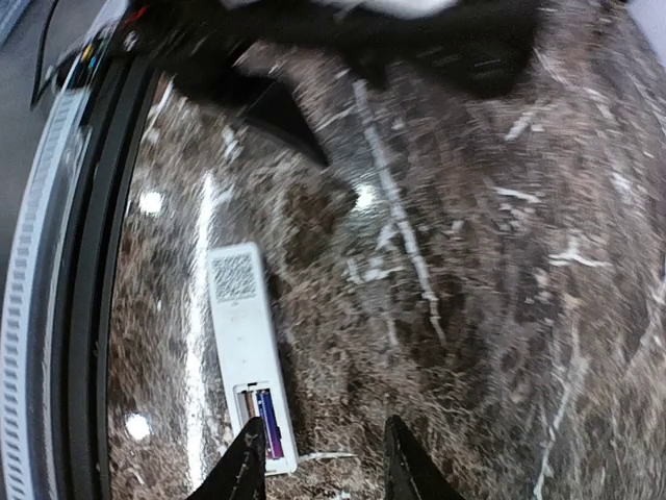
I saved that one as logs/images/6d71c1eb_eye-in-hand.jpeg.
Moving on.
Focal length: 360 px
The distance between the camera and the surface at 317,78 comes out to 0.288 m.
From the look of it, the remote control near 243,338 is 0.210 m from the camera.
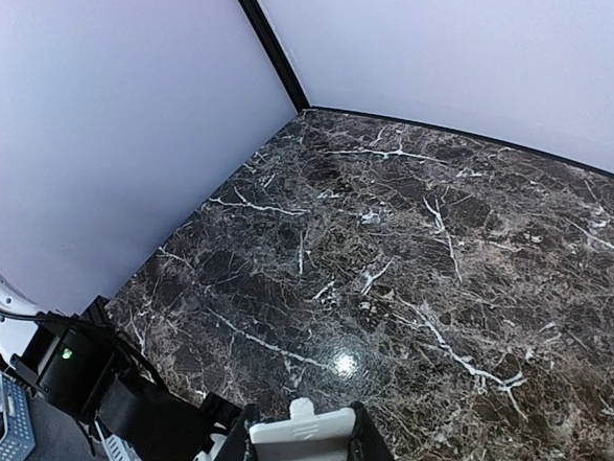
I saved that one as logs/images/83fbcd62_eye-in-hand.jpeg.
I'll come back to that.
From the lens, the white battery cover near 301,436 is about 0.073 m away.
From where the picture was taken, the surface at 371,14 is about 0.580 m away.
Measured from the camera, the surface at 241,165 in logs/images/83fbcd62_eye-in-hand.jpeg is 0.905 m away.
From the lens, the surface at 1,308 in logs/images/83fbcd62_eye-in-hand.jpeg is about 0.233 m away.
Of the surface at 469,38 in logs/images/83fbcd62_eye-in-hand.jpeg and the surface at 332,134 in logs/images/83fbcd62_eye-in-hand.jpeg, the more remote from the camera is the surface at 332,134 in logs/images/83fbcd62_eye-in-hand.jpeg.
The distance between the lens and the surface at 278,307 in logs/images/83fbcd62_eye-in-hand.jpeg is 0.526 m.
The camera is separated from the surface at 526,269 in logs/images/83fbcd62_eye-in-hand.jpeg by 0.402 m.
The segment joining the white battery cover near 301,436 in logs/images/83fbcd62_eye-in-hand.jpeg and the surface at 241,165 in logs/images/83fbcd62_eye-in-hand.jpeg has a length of 0.875 m.
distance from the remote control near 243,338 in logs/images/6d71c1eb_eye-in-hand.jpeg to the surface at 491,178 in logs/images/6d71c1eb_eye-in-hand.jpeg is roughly 0.224 m
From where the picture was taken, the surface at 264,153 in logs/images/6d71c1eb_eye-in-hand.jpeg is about 0.267 m away.
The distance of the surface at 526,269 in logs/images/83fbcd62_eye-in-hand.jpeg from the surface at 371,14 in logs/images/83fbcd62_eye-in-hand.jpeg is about 0.513 m.
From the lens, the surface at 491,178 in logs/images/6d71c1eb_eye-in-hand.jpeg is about 0.265 m away.
